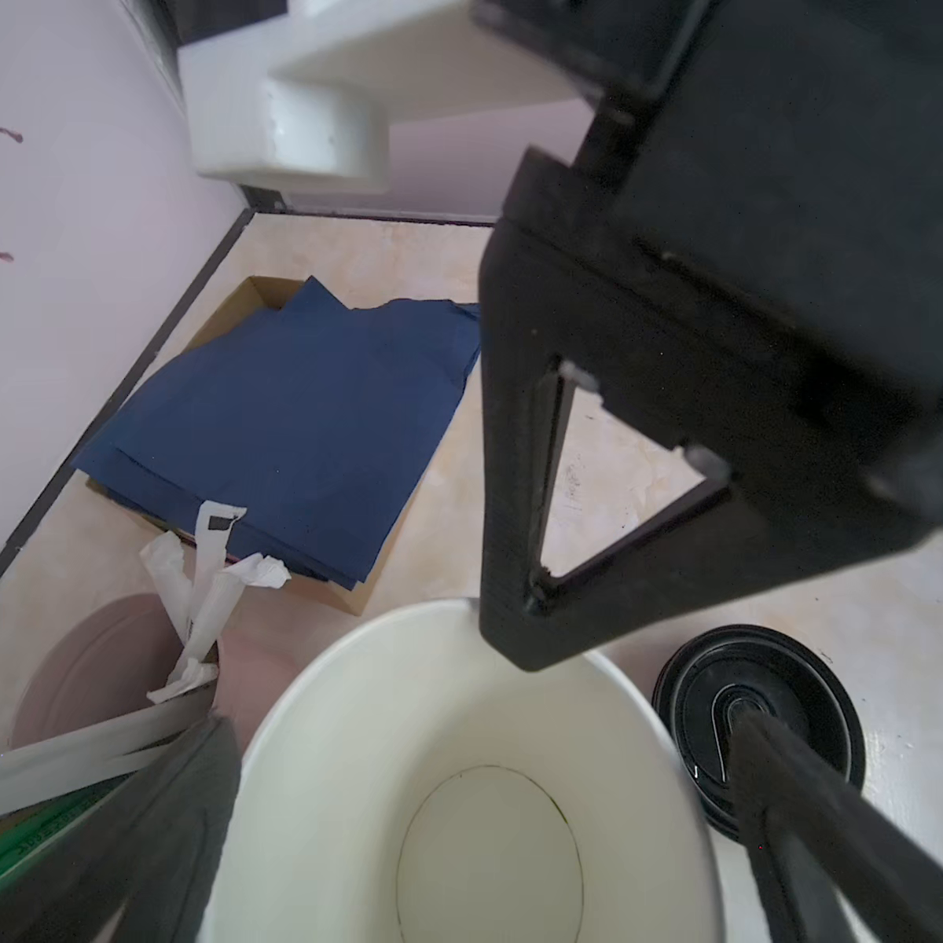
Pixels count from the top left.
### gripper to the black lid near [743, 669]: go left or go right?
right

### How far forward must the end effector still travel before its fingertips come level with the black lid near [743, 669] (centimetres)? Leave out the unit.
14

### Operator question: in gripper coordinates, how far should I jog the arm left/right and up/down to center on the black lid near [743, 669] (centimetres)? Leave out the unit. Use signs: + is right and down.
14, 13

